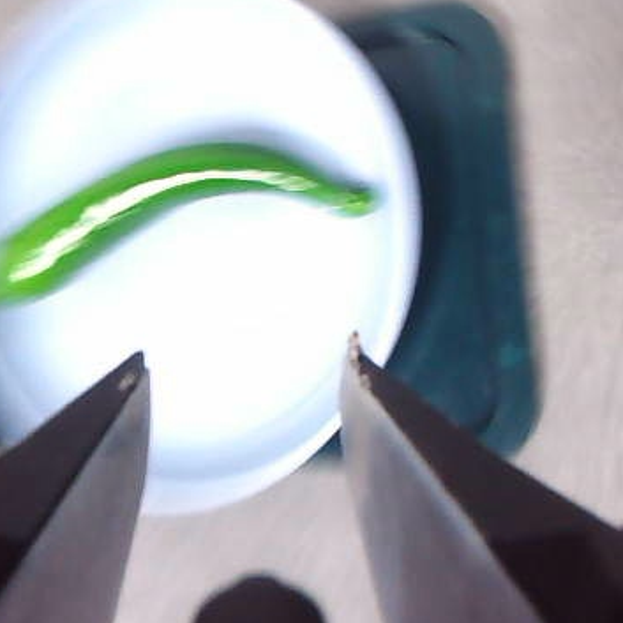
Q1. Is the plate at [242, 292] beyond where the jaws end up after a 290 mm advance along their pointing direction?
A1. No

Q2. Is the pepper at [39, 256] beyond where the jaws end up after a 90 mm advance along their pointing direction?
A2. Yes

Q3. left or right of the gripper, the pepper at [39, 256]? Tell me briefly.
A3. The pepper at [39, 256]? left.

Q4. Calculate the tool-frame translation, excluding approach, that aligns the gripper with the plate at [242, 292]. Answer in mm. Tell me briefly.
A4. It's 1 mm left and 63 mm down.

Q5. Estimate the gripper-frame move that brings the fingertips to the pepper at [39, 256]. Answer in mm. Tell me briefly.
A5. Go 79 mm left, 52 mm down and 165 mm forward.

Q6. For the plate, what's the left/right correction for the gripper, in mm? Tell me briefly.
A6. Estimate: 1 mm left.

